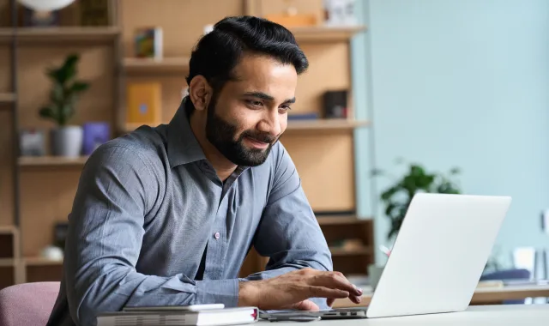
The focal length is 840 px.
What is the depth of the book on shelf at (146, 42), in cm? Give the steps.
Endpoints: (148, 27), (148, 57)
Real size ~ 19.1 cm
Size in pixels = 57 - 27 = 30 px
Distance from the camera = focal length * real size / size in pixels = 840 * 19.1 / 30 = 534.8 cm
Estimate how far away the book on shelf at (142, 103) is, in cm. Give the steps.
Endpoints: (143, 82), (143, 124)
Real size ~ 26.4 cm
Size in pixels = 124 - 82 = 42 px
Distance from the camera = focal length * real size / size in pixels = 840 * 26.4 / 42 = 528.0 cm
